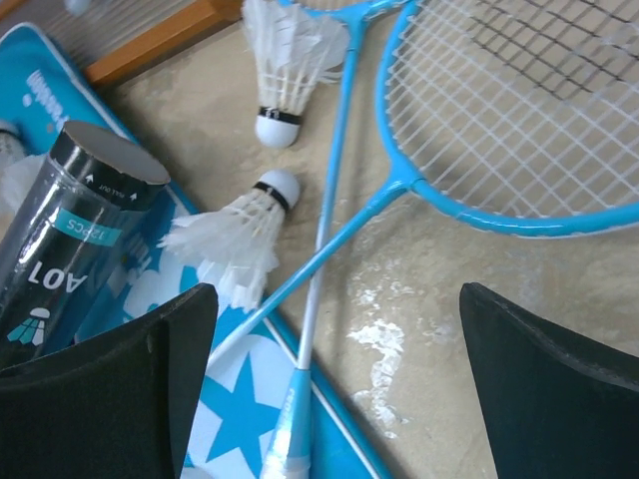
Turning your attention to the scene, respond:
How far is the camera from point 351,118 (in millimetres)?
263

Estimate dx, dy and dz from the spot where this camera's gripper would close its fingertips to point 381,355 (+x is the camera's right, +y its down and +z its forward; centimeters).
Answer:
(2.7, 4.4, 7.9)

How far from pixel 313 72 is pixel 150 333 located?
0.646 feet

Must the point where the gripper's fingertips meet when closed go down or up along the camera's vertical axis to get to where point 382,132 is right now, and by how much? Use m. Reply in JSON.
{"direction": "up", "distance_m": 0.074}

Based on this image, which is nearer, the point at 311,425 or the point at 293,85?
the point at 311,425

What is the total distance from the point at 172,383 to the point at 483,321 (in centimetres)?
8.7

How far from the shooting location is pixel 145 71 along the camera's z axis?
39.3cm

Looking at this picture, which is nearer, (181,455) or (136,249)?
(181,455)

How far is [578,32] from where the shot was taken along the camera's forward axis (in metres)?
0.196

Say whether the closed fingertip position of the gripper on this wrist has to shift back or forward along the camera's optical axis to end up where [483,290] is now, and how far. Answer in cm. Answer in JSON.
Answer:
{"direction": "back", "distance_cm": 1.9}

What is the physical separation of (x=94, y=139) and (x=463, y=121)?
0.212m

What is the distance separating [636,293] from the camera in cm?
17.1

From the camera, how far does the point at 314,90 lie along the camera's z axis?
282mm

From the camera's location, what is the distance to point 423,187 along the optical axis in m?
0.198

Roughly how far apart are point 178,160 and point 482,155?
0.772 ft

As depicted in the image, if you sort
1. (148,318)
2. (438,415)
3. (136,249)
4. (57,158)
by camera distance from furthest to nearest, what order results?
(136,249)
(57,158)
(438,415)
(148,318)

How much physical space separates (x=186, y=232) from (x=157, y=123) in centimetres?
18.5

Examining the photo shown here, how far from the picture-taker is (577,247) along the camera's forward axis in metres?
0.186

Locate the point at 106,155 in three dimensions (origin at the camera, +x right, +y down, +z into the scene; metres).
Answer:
(-0.123, -0.049, 0.256)

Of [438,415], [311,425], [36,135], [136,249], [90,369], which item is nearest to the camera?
[90,369]

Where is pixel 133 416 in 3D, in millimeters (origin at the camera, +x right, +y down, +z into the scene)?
(-39, 37, 92)

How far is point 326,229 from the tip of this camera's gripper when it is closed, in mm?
94

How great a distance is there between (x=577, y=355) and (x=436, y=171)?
15.9cm

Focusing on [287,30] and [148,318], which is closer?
[148,318]

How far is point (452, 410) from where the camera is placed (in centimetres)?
20.4

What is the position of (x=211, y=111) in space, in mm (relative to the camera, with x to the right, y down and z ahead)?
(-82, -98, 336)

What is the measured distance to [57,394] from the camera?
0.223 ft
